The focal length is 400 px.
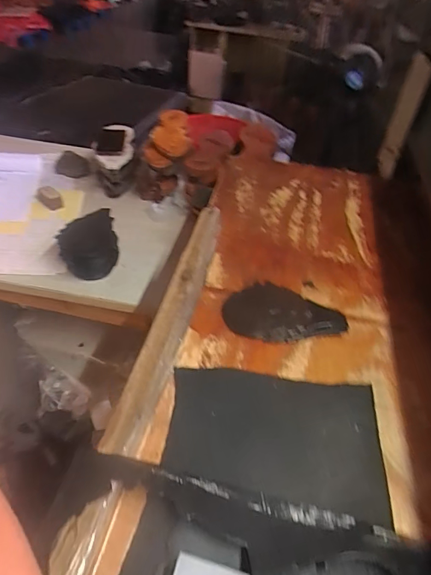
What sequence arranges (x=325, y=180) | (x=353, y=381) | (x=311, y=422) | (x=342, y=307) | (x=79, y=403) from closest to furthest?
(x=311, y=422), (x=353, y=381), (x=342, y=307), (x=325, y=180), (x=79, y=403)

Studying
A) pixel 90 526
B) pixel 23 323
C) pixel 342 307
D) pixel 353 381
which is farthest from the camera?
pixel 23 323

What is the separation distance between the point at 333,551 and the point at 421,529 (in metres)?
0.09

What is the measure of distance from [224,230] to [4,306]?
96.5 cm

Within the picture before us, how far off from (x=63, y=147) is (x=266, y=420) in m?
1.24

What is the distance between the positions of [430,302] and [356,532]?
35.5cm

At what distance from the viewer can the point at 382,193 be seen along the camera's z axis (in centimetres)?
88.3

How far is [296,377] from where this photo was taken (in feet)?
1.62

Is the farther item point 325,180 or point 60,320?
point 60,320

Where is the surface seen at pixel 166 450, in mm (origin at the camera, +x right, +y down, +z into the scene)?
(-50, 169, 425)

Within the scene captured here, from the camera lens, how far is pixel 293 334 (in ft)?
1.75

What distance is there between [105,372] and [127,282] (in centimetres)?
49.8

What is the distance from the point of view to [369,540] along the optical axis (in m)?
0.36

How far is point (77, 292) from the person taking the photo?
0.84 meters

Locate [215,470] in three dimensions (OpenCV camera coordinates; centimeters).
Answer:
(0.0, 18.0, 40.5)

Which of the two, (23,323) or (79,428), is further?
(23,323)

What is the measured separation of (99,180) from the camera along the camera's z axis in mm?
1129

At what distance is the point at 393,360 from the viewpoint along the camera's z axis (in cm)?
52.3

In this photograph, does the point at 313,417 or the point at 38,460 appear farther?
the point at 38,460

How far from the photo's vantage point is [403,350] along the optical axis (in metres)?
0.53

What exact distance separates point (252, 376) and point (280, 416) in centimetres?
5.9

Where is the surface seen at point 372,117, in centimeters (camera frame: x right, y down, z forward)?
(54.6, -58.9, 137.6)

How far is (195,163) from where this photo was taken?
1.03 meters
